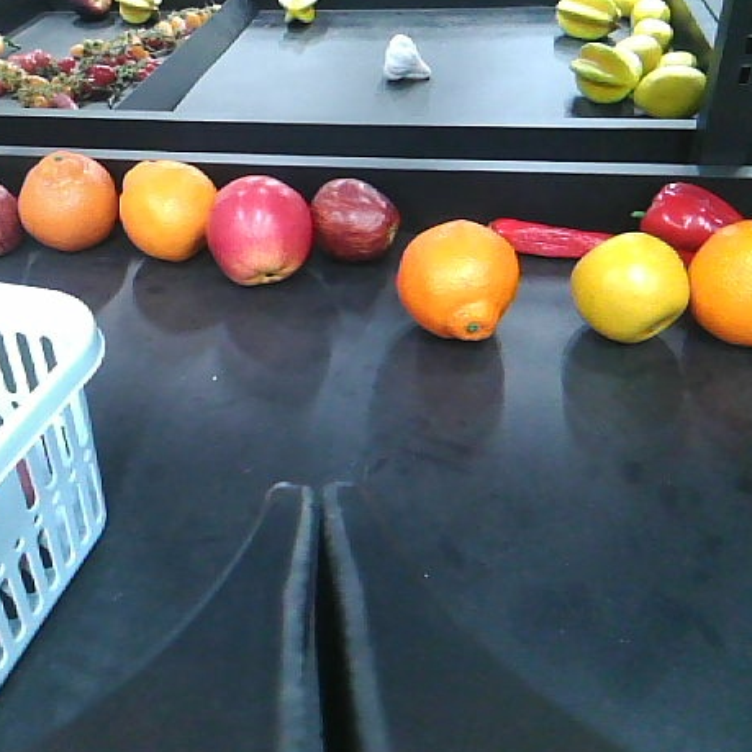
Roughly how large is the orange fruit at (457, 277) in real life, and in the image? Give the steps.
Actual size ≈ 8.9 cm
Edges: (430, 332), (483, 226)
Apparent size = sqrt((483 - 430)^2 + (332 - 226)^2) = 119 px
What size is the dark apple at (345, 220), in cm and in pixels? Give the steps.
Actual size ≈ 7.6 cm
Edges: (313, 220), (398, 220)
Apparent size = 398 - 313 = 85 px
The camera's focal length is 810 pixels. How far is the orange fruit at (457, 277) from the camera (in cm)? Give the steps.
Depth = focal length * actual size / apparent size = 810 * 8.9 / 119 = 60.6 cm
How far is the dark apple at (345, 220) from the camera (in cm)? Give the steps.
Depth = focal length * actual size / apparent size = 810 * 7.6 / 85 = 72.4 cm
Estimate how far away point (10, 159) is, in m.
0.837
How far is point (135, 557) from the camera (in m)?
0.483
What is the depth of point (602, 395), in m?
0.585
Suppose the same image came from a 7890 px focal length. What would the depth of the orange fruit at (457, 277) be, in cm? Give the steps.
Depth = focal length * actual size / apparent size = 7890 * 8.9 / 119 = 590.1 cm
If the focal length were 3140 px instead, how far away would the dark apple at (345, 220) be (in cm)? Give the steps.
Depth = focal length * actual size / apparent size = 3140 * 7.6 / 85 = 280.8 cm
